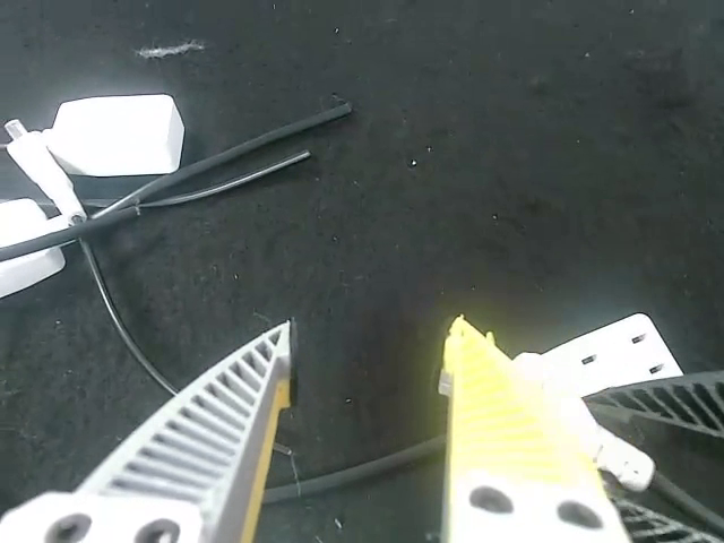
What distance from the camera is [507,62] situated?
275 mm

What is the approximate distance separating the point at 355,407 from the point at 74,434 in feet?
0.33

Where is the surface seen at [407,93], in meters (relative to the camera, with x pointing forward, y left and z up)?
(0.262, -0.030, 0.087)

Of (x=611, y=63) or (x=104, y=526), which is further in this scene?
(x=611, y=63)

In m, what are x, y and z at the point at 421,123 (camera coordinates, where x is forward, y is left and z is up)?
(0.254, -0.035, 0.069)

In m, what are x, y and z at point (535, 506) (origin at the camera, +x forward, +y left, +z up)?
(0.074, -0.027, -0.035)

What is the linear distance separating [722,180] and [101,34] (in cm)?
31.8

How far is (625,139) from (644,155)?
1.2cm

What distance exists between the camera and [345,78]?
0.26 metres

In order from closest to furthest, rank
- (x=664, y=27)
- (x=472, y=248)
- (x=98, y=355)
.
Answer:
(x=98, y=355) → (x=472, y=248) → (x=664, y=27)

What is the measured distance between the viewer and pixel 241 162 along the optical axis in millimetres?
236

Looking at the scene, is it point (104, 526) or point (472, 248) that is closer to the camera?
point (104, 526)

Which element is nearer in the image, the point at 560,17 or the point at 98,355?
the point at 98,355

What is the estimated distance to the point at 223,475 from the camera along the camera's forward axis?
0.255 ft

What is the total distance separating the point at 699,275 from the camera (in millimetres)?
225

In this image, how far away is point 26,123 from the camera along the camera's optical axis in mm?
241

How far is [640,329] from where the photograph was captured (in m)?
0.19

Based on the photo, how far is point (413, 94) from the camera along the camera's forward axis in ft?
0.86

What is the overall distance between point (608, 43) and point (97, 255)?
282mm

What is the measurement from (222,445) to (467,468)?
0.129 ft

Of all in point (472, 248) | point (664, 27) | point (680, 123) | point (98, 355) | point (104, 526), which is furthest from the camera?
point (664, 27)

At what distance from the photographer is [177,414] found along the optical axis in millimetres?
89

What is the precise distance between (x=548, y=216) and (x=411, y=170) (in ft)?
0.21
